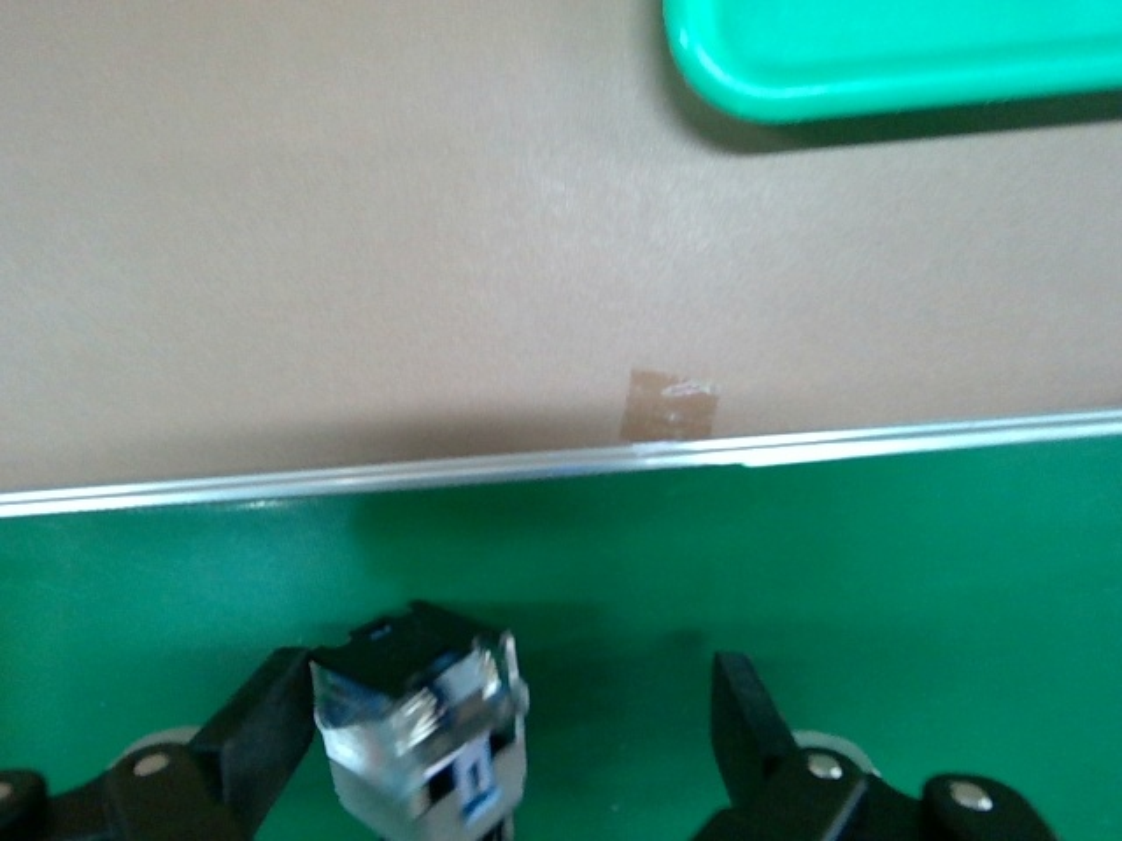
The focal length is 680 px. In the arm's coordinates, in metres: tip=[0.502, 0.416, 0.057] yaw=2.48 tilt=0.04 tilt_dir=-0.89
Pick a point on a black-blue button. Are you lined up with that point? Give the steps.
Black-blue button: at (423, 726)
Where the gripper would land: (520, 670)
Error right in the picture ≈ -0.016 m
Error up in the picture ≈ 0.004 m
Picture right, in the arm's axes = (cos(yaw), sin(yaw)) = (cos(2.48), sin(2.48)) = (-0.789, 0.614)
Picture up, in the arm's axes = (-sin(yaw), cos(yaw)) = (-0.614, -0.789)
Move = error right · picture right + error up · picture up = -0.016 · (-0.789, 0.614) + 0.004 · (-0.614, -0.789) = (0.010, -0.013) m
New position = tip + move = (0.502, 0.416) + (0.010, -0.013) = (0.512, 0.403) m
Length of the move = √(0.010² + (-0.013)²) = 0.016 m
Lined up (within 0.02 m)? 0.016 < 0.02, so yes
